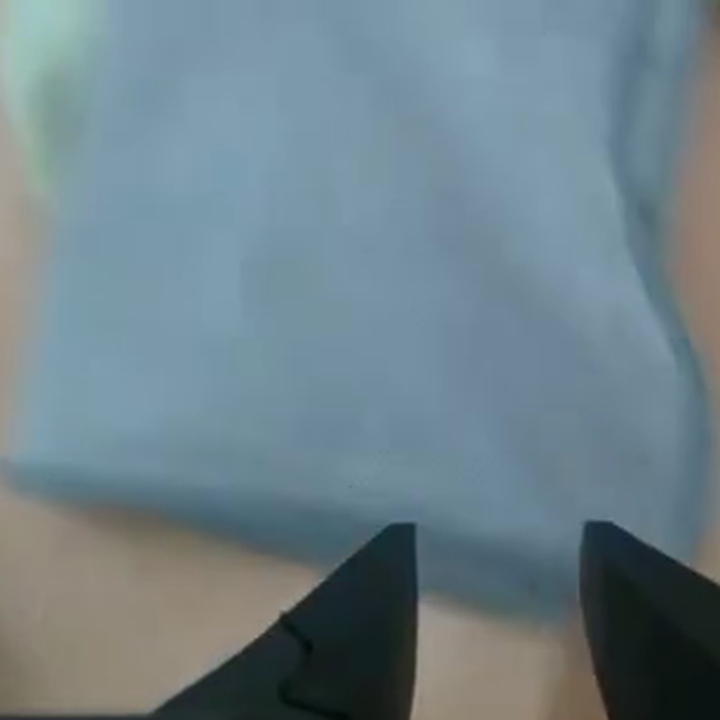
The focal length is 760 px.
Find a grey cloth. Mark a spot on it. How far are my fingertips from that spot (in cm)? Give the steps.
Where the fingertips would meet: at (503, 561), depth ≈ 11.0 cm
Grey cloth: at (362, 341), depth ≈ 17.7 cm
Forward = object depth - fingertip depth = 17.7 - 11.0 = 6.7 cm
Right of the fingertips ≈ -2.7 cm
Down from the fingertips ≈ -3.9 cm
Distance = √(forward² + right² + down²) = √(6.7² + (-2.7)² + (-3.9)²) = 8.2 cm
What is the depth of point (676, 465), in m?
0.160
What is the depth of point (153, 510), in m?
0.170
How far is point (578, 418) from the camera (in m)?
0.166
